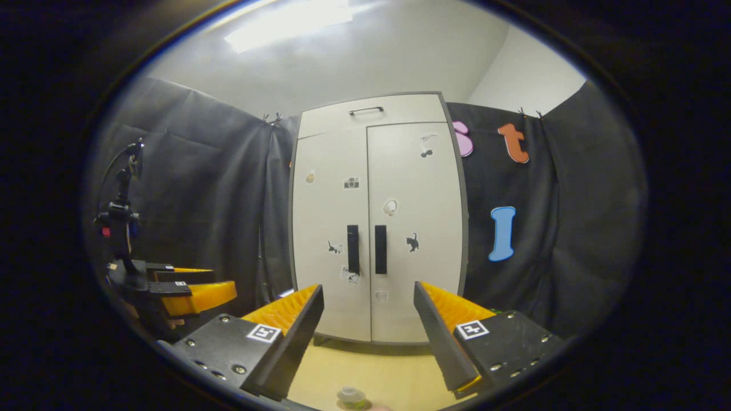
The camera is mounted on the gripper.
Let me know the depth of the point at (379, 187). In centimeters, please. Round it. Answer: About 50 cm.
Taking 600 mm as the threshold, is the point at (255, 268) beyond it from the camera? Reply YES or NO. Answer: YES
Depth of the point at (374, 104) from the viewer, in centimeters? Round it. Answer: Depth: 54 cm.
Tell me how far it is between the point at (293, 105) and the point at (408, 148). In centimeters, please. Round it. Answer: Roughly 216 cm in a straight line.
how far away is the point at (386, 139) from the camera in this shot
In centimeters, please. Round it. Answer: Its depth is about 51 cm.
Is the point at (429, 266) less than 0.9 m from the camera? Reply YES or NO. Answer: YES
